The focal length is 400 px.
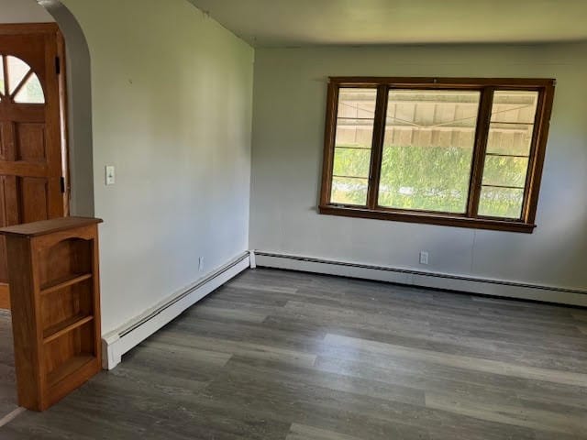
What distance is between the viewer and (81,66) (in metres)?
2.19

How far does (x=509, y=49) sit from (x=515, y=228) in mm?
1721

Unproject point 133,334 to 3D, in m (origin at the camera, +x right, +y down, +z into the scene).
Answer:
(-1.07, 0.77, 2.66)

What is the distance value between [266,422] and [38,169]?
2.38 m

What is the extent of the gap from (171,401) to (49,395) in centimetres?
62

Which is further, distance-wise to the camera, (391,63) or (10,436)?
(391,63)

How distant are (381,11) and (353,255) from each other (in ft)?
8.06

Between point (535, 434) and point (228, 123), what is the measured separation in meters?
3.40

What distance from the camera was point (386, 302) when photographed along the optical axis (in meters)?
3.82

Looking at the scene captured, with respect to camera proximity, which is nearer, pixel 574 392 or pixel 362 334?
pixel 574 392

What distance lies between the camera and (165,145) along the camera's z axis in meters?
2.93

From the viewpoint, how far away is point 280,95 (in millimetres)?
4395

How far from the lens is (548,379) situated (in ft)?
8.46

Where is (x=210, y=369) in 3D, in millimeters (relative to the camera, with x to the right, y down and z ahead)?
(-521, 942, 2494)

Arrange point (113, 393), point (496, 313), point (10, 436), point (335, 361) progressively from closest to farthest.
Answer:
point (10, 436)
point (113, 393)
point (335, 361)
point (496, 313)

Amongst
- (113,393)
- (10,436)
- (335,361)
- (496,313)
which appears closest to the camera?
(10,436)

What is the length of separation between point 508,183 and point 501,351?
1.81 meters

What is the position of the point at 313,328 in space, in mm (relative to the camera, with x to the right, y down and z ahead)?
(157, 866, 3164)

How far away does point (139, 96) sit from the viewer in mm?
2590

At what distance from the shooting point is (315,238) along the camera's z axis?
454cm

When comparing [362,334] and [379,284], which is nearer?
[362,334]

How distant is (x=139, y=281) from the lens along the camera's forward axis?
278 centimetres

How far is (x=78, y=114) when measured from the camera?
2238mm
